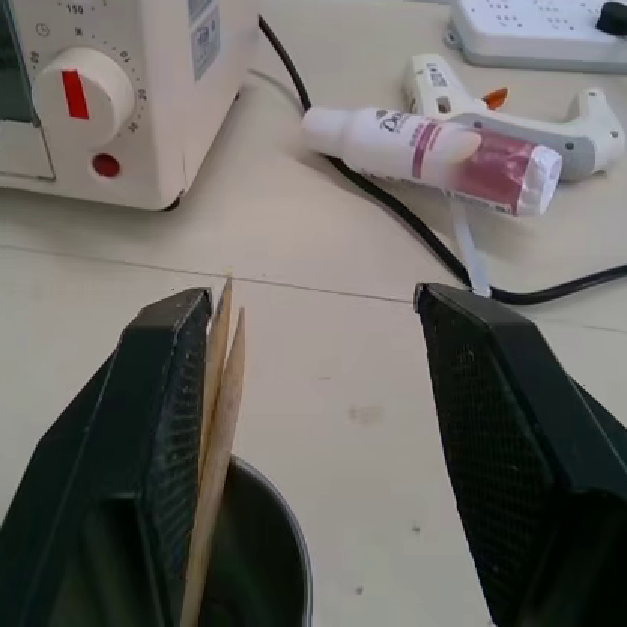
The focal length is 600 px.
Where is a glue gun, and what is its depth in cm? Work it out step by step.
Pixel: (590, 139)
Edges: (407, 99), (624, 143)
Size in the image = sqrt((624 - 407)^2 + (143 - 99)^2) = 221 px
True size: about 13.5 cm
Distance from the camera = focal length * true size / size in the image = 600 * 13.5 / 221 = 36.7 cm
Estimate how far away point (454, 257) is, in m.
0.30
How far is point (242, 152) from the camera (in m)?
0.37
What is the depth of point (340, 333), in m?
0.28
